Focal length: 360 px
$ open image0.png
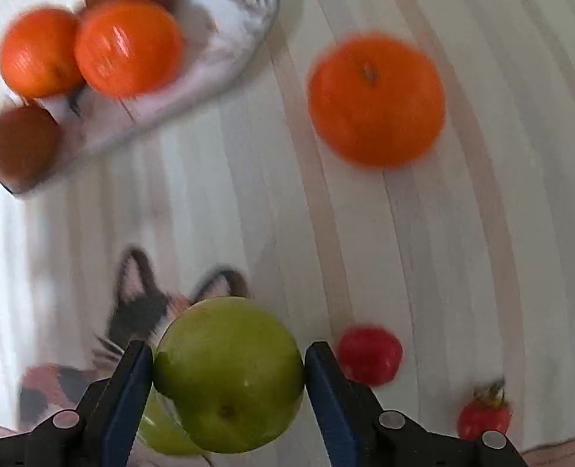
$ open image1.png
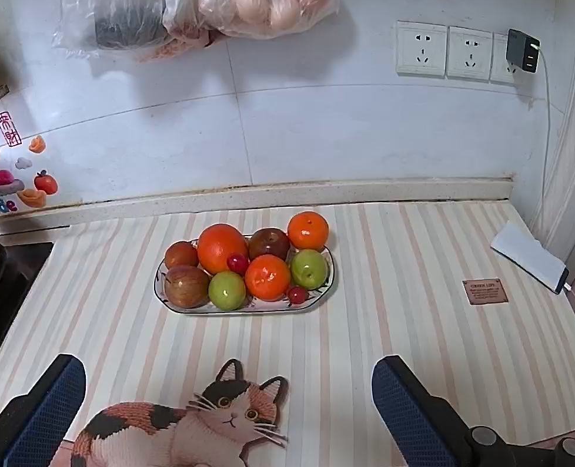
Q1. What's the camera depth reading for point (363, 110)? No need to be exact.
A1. approximately 58 cm

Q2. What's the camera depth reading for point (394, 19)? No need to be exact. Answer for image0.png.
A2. approximately 18 cm

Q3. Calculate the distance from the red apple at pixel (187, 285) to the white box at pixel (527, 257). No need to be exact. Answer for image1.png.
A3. approximately 57 cm

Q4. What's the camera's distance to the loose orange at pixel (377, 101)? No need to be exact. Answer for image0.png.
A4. approximately 13 cm

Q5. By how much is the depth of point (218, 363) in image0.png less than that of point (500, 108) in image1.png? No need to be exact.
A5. 47 cm

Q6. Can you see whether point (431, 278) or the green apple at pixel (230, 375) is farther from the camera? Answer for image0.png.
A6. point (431, 278)

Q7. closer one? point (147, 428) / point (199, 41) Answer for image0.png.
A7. point (147, 428)

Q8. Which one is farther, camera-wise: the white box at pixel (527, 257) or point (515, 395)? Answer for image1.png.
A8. the white box at pixel (527, 257)

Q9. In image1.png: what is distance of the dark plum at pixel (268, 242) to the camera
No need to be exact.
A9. approximately 53 cm

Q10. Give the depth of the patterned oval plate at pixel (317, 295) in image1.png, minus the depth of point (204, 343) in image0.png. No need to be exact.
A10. 41 cm

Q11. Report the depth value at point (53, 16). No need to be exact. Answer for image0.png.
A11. approximately 18 cm

